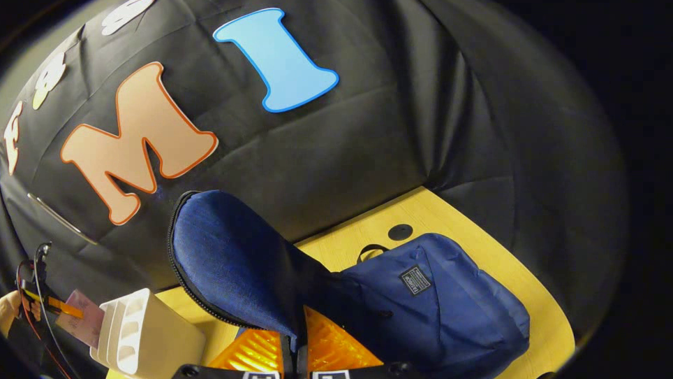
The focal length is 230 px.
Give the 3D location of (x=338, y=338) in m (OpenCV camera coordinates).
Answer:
(0.005, 0.082, 0.088)

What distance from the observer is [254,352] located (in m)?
0.069

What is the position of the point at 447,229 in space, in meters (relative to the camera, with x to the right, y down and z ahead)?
(0.211, 0.075, 0.376)

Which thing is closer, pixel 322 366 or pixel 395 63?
pixel 322 366

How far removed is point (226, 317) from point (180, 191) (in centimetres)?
38.0

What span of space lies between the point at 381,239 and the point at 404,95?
0.333m

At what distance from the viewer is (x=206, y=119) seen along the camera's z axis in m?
0.330

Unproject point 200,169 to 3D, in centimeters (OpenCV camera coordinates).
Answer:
(-25.1, -5.0, 36.1)

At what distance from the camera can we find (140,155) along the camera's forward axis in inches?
12.02

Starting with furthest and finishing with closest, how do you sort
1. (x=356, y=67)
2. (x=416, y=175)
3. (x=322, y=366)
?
(x=416, y=175) → (x=356, y=67) → (x=322, y=366)

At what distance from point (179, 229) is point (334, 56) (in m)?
0.397

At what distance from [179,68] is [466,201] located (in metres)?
0.713

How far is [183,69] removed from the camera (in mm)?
280

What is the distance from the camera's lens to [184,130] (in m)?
0.323

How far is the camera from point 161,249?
0.404m

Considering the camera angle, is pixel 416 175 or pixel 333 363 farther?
pixel 416 175

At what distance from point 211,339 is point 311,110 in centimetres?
54.2

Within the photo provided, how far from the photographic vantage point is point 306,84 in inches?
13.93

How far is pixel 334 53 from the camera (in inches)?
13.36

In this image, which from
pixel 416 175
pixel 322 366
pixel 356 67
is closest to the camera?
pixel 322 366

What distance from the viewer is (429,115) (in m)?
0.442

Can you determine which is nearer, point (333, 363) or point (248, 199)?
point (333, 363)

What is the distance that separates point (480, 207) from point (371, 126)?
14.42 inches
